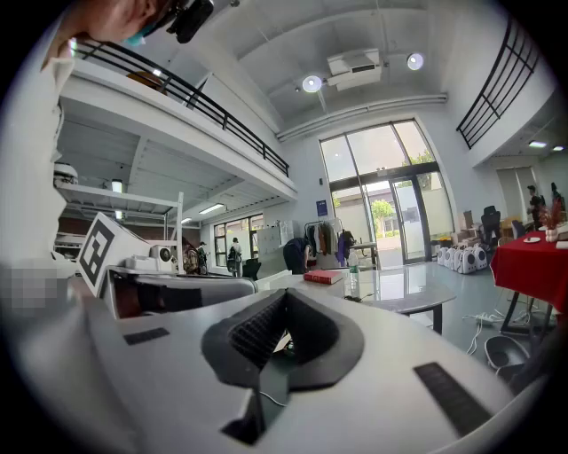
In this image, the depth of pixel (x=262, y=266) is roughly 398.4 centimeters.
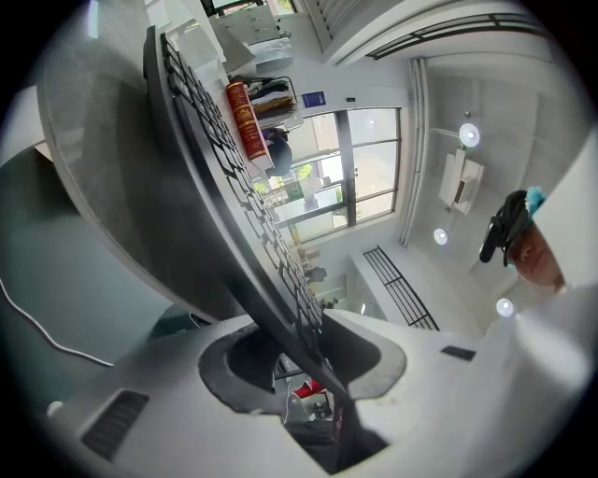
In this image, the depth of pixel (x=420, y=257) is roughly 409.8 centimeters.
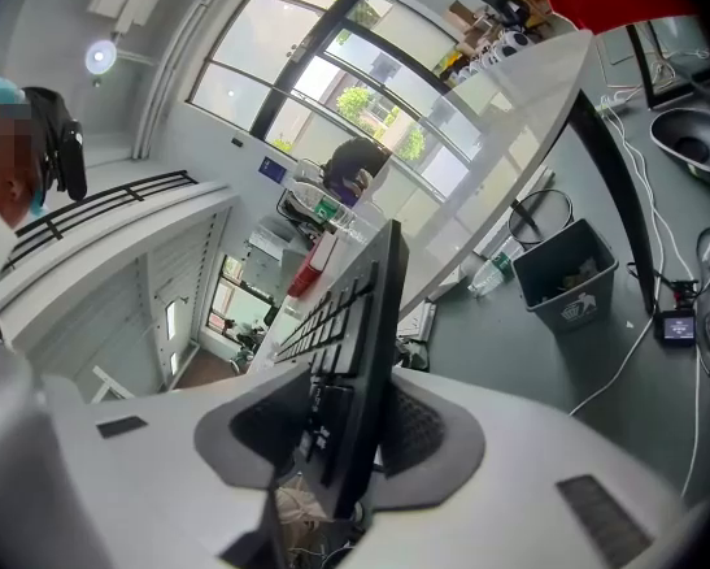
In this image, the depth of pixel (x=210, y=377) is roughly 457.5 centimeters.
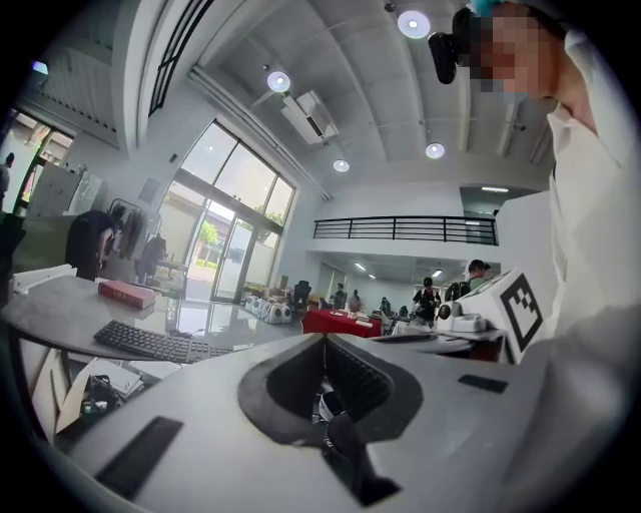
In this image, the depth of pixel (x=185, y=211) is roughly 264.4 centimeters.
